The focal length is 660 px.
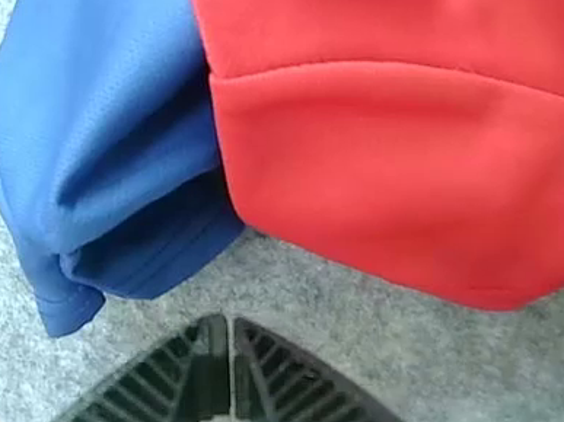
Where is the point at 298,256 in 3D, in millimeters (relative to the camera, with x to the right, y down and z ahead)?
(6, 17, 248)

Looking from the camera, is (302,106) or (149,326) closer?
(302,106)

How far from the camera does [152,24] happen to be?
14.5 centimetres

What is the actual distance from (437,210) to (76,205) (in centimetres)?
8.5

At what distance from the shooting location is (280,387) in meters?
0.109

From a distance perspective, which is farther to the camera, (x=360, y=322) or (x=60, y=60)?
(x=360, y=322)

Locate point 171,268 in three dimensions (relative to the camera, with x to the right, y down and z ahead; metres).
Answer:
(-0.034, 0.017, 0.197)

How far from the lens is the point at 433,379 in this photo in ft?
0.765

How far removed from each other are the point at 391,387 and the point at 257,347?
13.0cm

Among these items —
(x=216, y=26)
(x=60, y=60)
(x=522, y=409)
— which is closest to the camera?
(x=216, y=26)

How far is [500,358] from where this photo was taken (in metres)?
0.227

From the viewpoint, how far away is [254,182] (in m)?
0.156

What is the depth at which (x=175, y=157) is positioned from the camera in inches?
6.09

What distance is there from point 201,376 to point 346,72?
7.1cm

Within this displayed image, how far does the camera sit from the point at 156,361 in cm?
11.8

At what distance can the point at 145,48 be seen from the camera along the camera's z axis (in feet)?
0.474

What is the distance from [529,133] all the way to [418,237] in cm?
3.6

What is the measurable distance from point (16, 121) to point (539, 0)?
0.442 feet

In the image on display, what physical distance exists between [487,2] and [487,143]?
0.033 m

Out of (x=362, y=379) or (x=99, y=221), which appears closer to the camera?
(x=99, y=221)

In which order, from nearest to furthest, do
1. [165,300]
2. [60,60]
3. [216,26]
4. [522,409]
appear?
[216,26] < [60,60] < [522,409] < [165,300]

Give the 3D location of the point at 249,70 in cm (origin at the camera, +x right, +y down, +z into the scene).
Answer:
(-0.7, -3.0, 14.1)

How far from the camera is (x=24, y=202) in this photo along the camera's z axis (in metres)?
0.158
